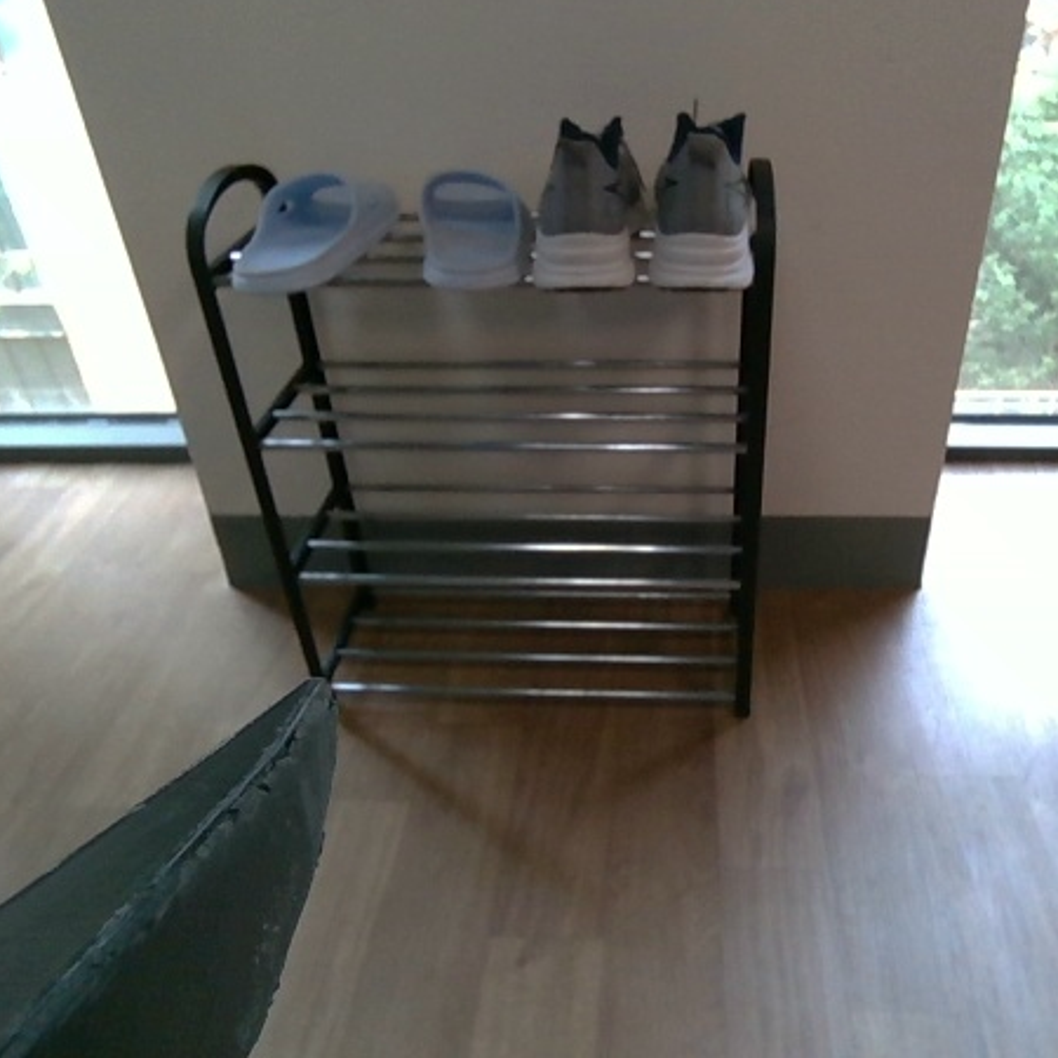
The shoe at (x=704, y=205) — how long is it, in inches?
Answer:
4.8 inches
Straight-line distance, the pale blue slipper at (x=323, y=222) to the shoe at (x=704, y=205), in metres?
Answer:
0.322 metres
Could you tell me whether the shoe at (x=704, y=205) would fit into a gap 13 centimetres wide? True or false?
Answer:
True
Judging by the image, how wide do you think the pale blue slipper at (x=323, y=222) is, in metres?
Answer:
0.106 metres
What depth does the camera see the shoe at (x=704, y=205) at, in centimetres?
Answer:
74.1 centimetres
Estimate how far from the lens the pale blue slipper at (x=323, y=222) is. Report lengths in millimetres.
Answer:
788 millimetres
